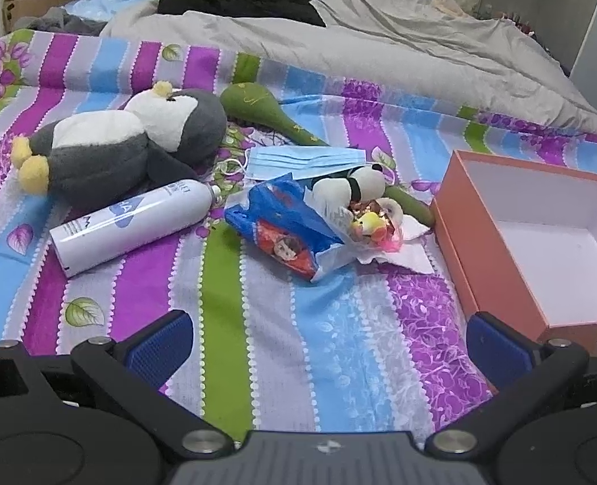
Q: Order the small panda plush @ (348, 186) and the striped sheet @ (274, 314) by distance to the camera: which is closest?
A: The striped sheet.
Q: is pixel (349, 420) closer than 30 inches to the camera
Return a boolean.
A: True
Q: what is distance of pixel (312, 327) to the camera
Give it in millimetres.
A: About 464 millimetres.
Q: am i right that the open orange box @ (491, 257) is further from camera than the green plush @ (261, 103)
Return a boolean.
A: False
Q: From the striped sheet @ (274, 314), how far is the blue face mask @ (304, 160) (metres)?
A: About 0.278 metres.
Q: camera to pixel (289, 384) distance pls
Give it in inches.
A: About 16.0 inches.
